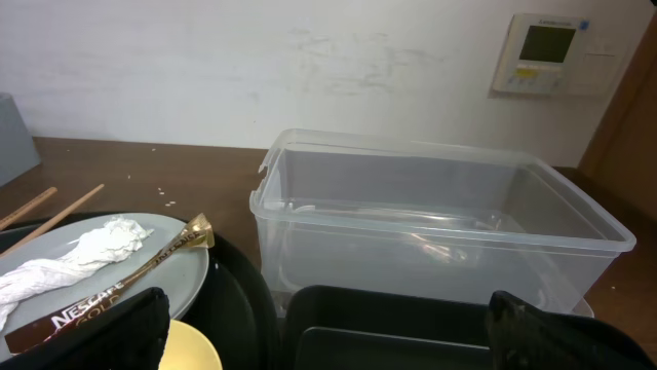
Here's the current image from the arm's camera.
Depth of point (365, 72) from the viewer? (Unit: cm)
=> Estimated at 58.1 centimetres.
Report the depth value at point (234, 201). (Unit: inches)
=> Somewhere near 18.3 inches.
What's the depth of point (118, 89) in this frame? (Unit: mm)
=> Somewhere near 573 millimetres.
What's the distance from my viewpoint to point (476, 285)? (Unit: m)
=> 0.299 metres from the camera.
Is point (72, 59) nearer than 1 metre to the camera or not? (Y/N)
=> Y.
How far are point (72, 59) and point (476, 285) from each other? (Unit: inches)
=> Somewhere around 26.6 inches.
